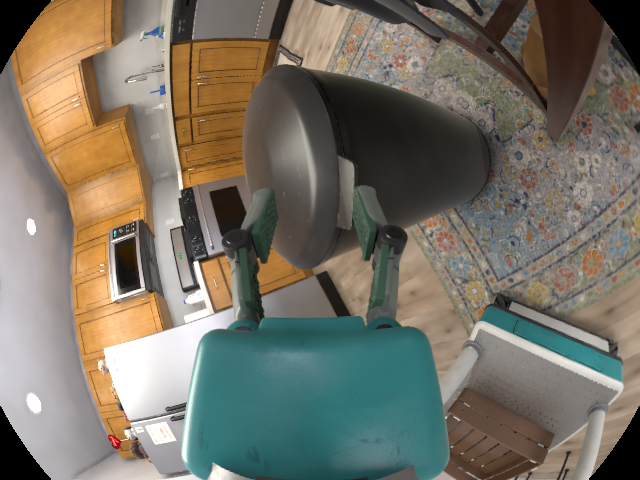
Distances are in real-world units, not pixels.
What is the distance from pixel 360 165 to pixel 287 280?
150.2 cm

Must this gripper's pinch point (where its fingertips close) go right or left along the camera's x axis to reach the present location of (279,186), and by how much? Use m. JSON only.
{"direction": "left", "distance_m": 0.048}

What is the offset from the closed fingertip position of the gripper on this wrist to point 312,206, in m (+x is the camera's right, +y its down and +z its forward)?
(-0.005, -0.019, 0.098)

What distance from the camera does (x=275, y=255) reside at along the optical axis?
5.647 ft

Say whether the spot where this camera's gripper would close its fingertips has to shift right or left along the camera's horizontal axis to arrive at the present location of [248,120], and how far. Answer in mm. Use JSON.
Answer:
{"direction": "left", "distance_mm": 117}

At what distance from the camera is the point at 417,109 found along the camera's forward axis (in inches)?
11.33

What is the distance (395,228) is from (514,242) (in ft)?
2.323

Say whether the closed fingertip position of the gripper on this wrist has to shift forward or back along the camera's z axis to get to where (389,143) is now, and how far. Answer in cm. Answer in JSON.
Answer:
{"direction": "forward", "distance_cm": 10.2}

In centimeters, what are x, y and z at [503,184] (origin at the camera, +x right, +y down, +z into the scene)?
(57.0, -17.3, 48.9)

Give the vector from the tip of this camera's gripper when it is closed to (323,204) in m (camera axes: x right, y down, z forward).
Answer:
(0.007, -0.020, 0.090)

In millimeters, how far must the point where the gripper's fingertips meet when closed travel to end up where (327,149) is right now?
96

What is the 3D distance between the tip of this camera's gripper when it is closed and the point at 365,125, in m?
0.149

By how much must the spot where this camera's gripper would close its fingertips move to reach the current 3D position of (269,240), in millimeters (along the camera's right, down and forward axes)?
(-27, 17, -8)

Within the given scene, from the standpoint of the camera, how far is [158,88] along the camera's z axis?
135.6 cm

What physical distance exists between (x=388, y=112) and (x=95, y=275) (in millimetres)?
2514

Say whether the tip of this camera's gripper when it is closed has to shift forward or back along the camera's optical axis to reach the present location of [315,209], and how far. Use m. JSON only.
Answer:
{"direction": "forward", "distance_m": 0.098}

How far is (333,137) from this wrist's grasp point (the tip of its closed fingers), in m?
0.102

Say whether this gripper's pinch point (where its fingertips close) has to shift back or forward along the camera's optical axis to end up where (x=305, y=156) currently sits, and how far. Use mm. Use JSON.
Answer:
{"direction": "forward", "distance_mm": 78}

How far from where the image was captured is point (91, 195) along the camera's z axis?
4.555 ft

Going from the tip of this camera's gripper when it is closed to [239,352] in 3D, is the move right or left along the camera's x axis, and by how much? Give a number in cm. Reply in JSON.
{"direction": "left", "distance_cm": 1.8}
